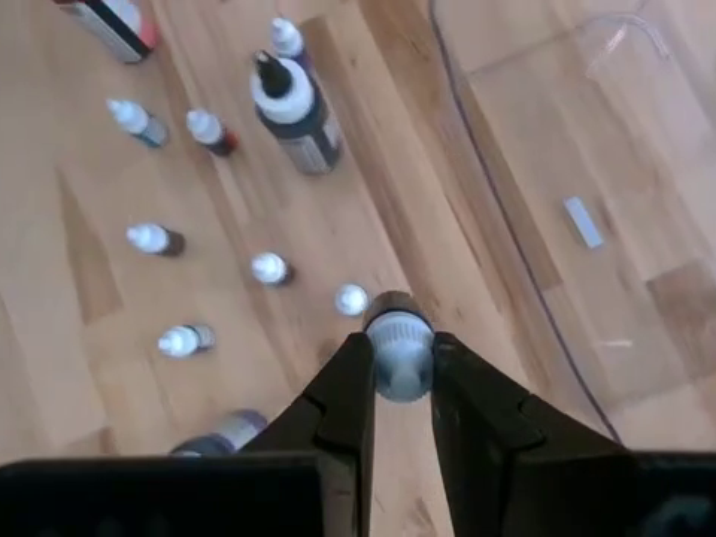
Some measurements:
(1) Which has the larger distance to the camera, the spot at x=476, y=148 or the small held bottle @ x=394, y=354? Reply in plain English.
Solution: Of the spot at x=476, y=148 and the small held bottle @ x=394, y=354, the camera is farther from the spot at x=476, y=148.
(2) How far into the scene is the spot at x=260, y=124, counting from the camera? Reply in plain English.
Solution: The range from the camera to the spot at x=260, y=124 is 32.5 centimetres.
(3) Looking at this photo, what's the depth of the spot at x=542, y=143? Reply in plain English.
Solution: Seen from the camera, the spot at x=542, y=143 lies at a depth of 30.7 centimetres.
